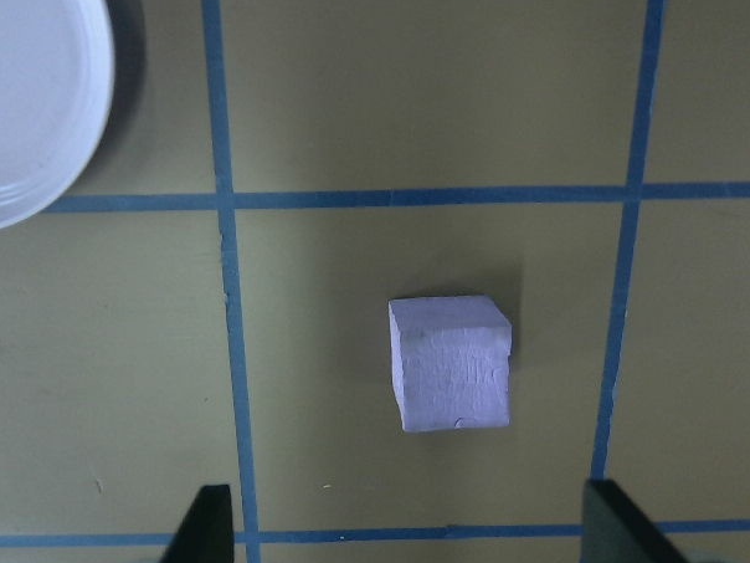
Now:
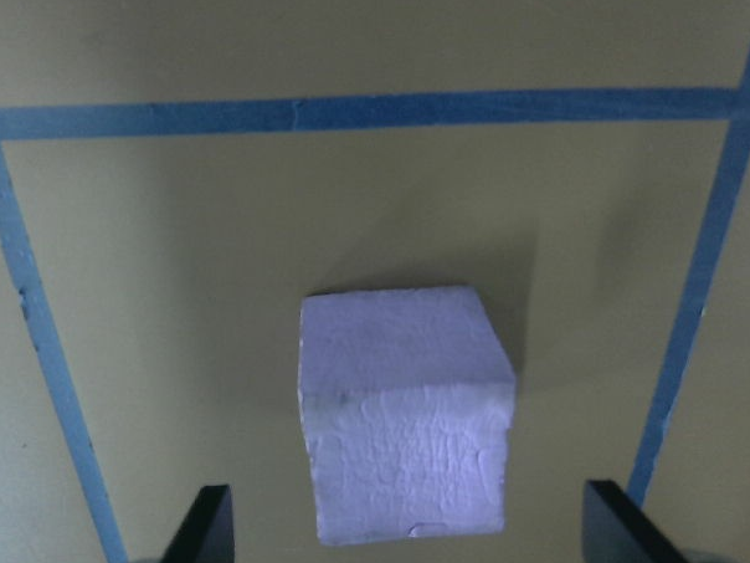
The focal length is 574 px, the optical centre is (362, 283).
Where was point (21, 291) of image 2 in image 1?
[227, 294]
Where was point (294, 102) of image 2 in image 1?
[391, 191]
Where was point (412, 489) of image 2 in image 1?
[457, 392]
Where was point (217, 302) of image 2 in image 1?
[339, 303]
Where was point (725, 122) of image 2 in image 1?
[621, 203]
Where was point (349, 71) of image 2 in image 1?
[420, 176]
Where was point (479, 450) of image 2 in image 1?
[493, 369]
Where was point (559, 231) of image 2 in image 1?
[535, 263]
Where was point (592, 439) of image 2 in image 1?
[567, 403]
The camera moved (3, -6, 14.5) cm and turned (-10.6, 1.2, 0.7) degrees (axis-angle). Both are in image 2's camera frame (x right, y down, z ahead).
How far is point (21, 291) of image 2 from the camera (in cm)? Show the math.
Same point in image 1: (227, 294)
Lens distortion: small
Without the rotation = (227, 294) rotated by (10.6, -1.2, -0.7) degrees = (212, 188)
Disparity in x = 212 - 21 = 191 px
Pixels from centre = 212 - 362 = -150 px
Depth = (focal length * move right - pixels from centre * move ahead) / disparity = (574 * 3 - (-150) * 14.5) / 191 = (1722 - (-2175)) / 191 = 3897 / 191 = 20.4 cm
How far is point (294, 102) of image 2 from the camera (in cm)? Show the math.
Same point in image 1: (391, 191)
Lens distortion: small
Without the rotation = (391, 191) rotated by (10.6, -1.2, -0.7) degrees = (378, 77)
Disparity in x = 378 - 294 = 84 px
Pixels from centre = 378 - 362 = 16 px
Depth = (focal length * move right - pixels from centre * move ahead) / disparity = (574 * 3 - 16 * 14.5) / 84 = (1722 - 232) / 84 = 1490 / 84 = 17.7 cm
